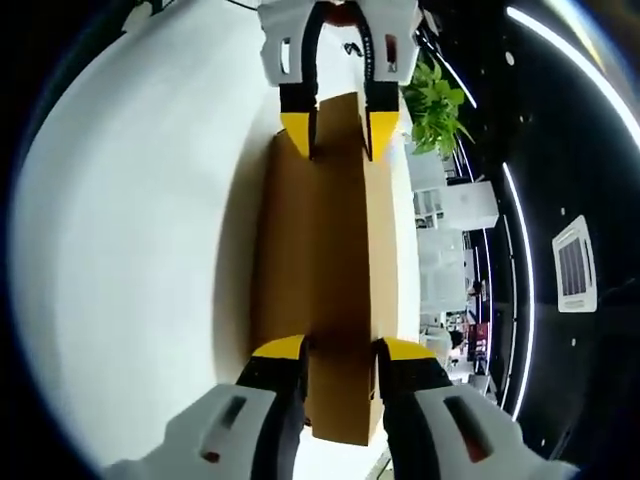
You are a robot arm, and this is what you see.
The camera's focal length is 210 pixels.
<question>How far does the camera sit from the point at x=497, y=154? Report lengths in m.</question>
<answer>3.12 m</answer>
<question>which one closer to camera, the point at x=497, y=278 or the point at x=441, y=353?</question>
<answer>The point at x=441, y=353</answer>
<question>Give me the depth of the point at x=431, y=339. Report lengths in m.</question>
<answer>2.25 m</answer>
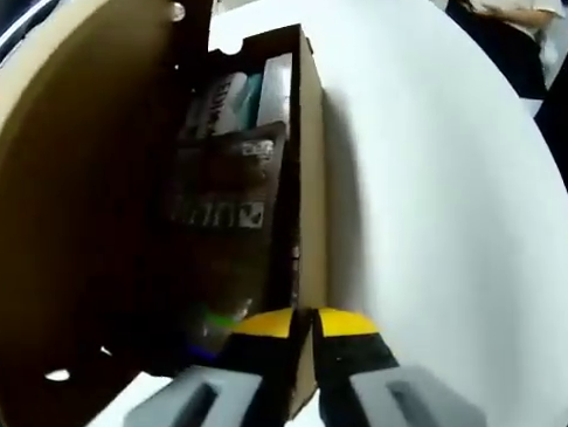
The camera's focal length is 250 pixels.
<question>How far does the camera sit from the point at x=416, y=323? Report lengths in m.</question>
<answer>0.15 m</answer>
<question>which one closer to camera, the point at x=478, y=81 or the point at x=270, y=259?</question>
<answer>The point at x=270, y=259</answer>
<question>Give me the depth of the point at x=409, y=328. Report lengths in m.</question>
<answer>0.15 m</answer>
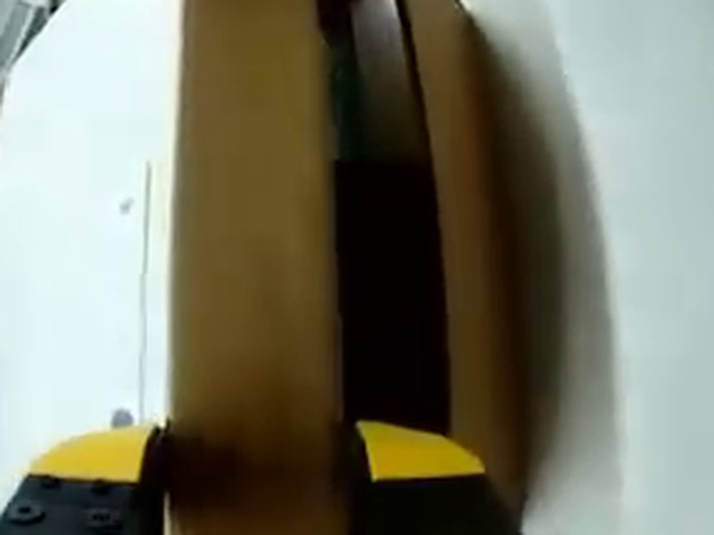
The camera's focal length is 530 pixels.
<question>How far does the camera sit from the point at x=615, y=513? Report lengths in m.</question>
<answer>0.21 m</answer>
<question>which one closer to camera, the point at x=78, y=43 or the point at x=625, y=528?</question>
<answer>The point at x=625, y=528</answer>
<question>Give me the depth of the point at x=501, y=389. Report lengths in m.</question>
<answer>0.23 m</answer>
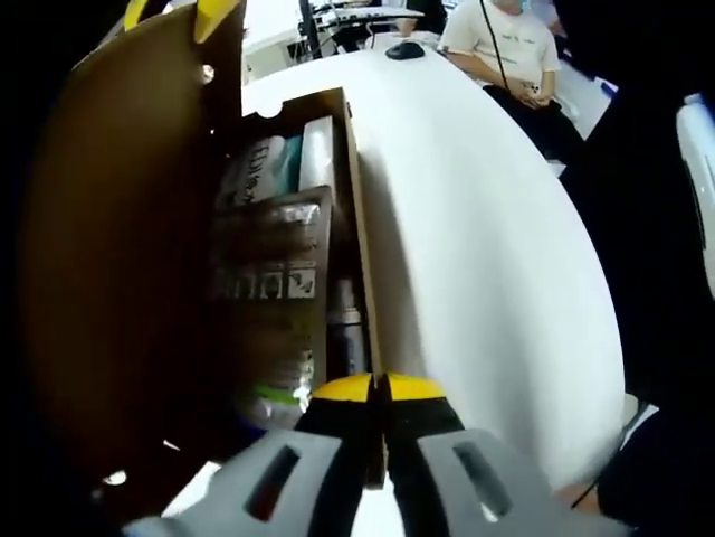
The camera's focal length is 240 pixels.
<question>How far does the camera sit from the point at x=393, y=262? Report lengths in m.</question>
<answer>0.21 m</answer>
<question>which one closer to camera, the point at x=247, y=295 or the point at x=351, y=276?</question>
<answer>The point at x=247, y=295</answer>
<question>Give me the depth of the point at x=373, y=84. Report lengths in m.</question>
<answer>0.33 m</answer>
